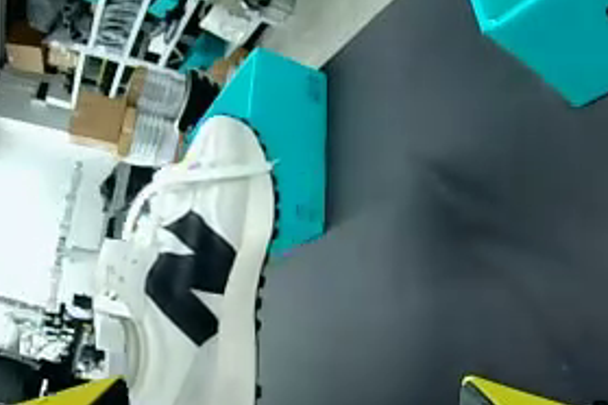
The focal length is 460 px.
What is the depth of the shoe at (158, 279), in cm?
33.9
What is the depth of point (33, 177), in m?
4.478
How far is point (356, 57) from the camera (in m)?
0.707
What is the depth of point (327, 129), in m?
0.742
